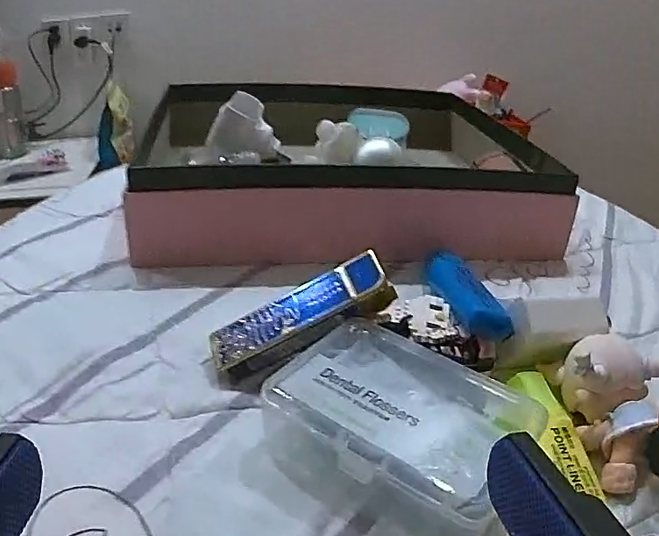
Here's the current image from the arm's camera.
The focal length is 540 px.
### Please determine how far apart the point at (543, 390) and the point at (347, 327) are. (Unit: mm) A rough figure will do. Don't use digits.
Eighty-seven millimetres

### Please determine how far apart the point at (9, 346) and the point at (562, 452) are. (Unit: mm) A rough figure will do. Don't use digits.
Two hundred thirty-eight millimetres

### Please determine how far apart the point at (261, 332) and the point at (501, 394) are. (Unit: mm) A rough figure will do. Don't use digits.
Ninety-eight millimetres

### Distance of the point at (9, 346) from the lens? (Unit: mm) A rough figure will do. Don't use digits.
Two hundred fifteen millimetres

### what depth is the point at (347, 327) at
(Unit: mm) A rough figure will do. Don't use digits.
Two hundred six millimetres

